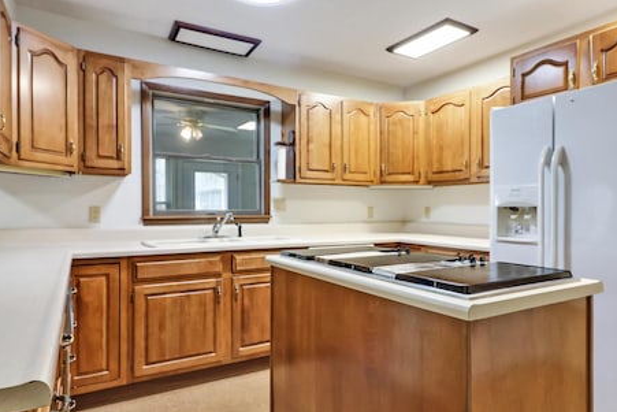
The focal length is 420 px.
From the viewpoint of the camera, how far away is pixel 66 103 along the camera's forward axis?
2.57 meters

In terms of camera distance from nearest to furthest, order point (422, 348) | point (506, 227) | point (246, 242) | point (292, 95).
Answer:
1. point (422, 348)
2. point (506, 227)
3. point (246, 242)
4. point (292, 95)

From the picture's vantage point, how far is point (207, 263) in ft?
9.02

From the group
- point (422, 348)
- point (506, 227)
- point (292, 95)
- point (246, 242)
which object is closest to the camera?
point (422, 348)

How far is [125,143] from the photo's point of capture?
280 centimetres

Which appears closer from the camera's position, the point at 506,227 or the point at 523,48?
the point at 506,227

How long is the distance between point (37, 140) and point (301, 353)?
1.88 m

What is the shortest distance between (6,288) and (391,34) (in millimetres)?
2819

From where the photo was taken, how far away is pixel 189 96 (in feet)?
10.8

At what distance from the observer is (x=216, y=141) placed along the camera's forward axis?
3.48 meters

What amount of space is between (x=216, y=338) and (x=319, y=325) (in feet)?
4.41

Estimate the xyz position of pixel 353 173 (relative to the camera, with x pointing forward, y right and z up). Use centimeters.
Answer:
(371, 40, 29)

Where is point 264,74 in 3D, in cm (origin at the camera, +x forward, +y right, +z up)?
(360, -36, 111)

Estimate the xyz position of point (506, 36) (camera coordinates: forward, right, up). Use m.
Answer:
(3.13, 1.48, 1.26)

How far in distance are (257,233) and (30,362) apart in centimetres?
284

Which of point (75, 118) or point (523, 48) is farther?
point (523, 48)

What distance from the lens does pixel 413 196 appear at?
4.32m

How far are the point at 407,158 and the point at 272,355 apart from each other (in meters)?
2.36

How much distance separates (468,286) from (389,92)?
3585mm

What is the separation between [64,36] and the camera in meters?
2.87

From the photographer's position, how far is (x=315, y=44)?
10.9ft

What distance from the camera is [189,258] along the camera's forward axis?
2696mm
